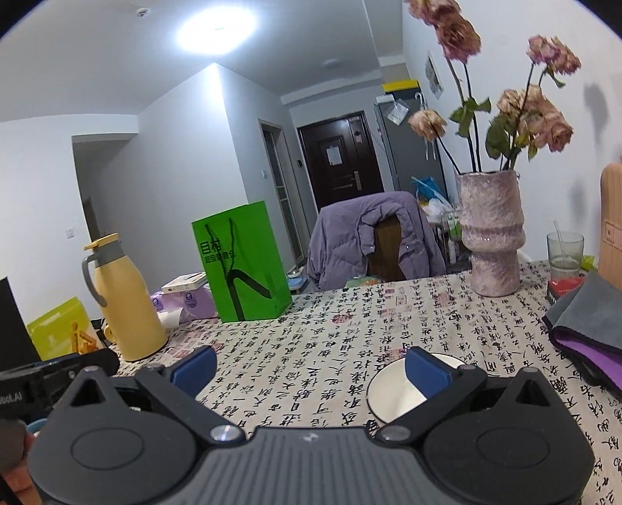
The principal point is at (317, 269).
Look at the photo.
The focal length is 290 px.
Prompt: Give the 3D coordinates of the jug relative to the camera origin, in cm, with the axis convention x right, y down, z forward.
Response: (-44.5, 11.6, 62.6)

